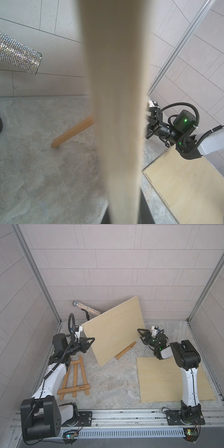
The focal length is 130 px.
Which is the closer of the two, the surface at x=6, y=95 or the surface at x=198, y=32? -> The surface at x=6, y=95.
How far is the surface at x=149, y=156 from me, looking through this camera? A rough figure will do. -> 46 cm.
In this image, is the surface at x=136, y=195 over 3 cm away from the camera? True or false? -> True.
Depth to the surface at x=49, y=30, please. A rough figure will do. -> 38 cm.
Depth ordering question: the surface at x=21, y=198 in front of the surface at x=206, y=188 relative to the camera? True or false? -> True.
